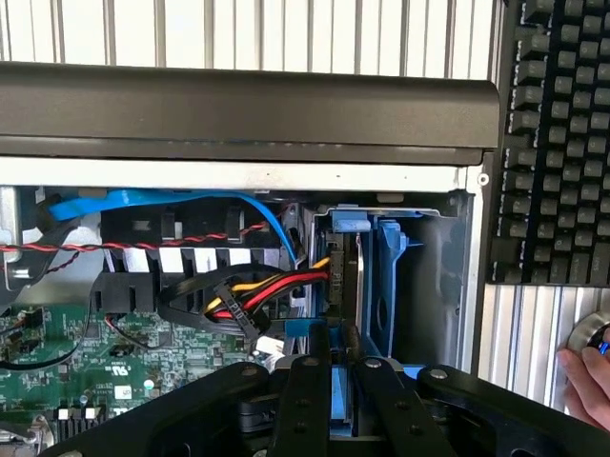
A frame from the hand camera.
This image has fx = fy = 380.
quick q: pixel (157,78) under 0.1m from the cam? Yes or no?
No
Estimate the camera's range to pixel (470,125).
About 0.155m from the camera.
black keyboard visible? Yes or no?
Yes
